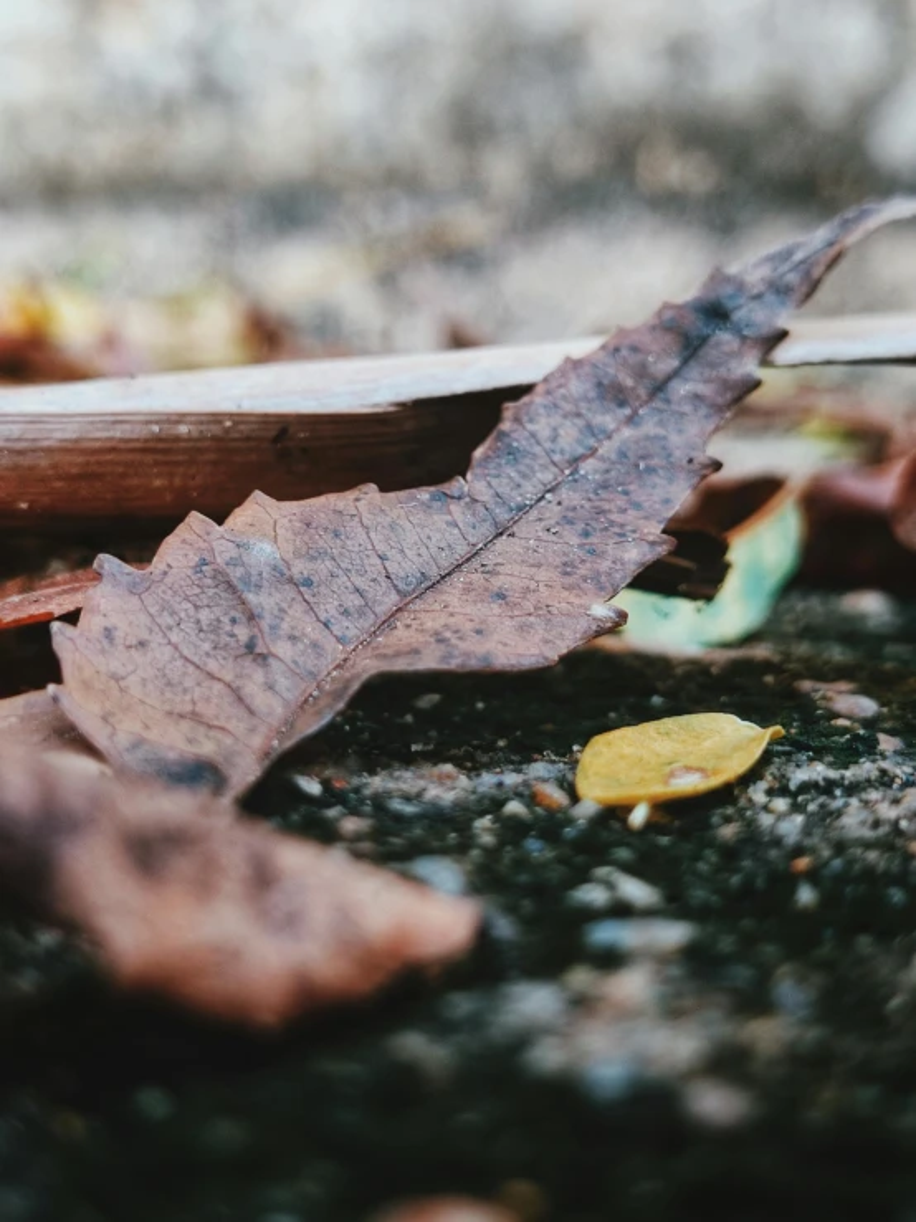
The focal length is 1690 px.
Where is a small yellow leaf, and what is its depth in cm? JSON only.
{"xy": [670, 758], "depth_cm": 12.3}
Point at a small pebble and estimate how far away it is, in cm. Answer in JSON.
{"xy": [639, 936], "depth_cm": 10.3}
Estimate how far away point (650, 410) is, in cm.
14.4
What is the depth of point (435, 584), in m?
0.127
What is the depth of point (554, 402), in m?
0.144
